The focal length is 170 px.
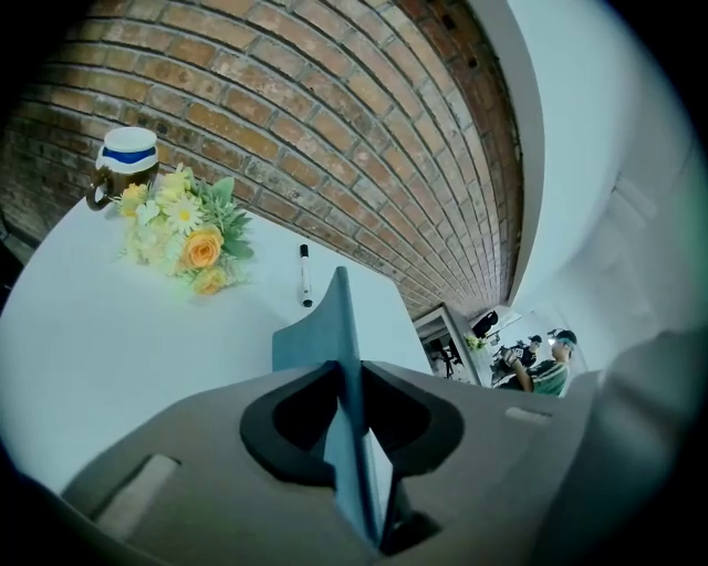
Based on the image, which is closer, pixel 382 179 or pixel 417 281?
pixel 382 179

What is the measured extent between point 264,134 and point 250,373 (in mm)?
439

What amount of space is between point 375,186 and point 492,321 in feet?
8.54

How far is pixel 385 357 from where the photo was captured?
13.38 inches

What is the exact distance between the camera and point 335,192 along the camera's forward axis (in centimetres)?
42.3

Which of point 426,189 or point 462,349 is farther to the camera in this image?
point 462,349

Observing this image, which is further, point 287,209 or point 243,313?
point 287,209

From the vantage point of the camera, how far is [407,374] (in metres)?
0.08

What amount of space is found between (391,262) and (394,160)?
0.42m

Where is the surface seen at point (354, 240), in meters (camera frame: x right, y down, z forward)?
(0.014, -0.139, 0.572)

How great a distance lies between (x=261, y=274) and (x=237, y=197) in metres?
0.28

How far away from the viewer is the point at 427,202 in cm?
50.7

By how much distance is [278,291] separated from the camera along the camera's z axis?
249 mm

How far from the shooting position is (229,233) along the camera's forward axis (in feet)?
0.60

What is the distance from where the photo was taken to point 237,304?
0.623 feet

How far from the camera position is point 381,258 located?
680mm

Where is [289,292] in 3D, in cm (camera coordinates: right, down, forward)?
(-10.0, 2.0, 26.3)
